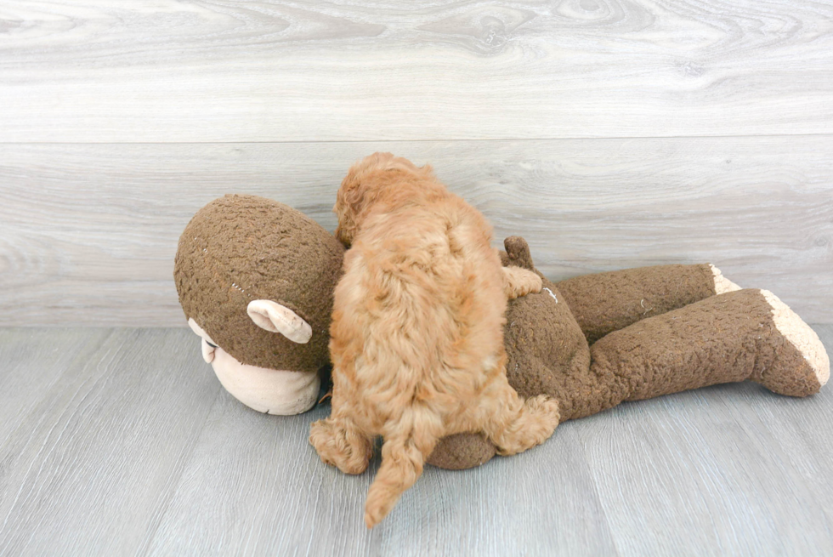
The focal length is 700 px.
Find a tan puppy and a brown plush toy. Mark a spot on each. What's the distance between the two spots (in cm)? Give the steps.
Tan puppy: pixel (419, 332), depth ~ 58.6 cm
Brown plush toy: pixel (546, 333), depth ~ 70.9 cm
Offset across the image ~ 13.0 cm
Depth offset = 70.9 - 58.6 = 12.3 cm
Total distance = sqrt(offset across the image**2 + depth offset**2) = sqrt(13.0**2 + 12.3**2) = 17.9 cm
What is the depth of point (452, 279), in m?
0.607
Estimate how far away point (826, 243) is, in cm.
85.3
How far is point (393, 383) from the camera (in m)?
0.585
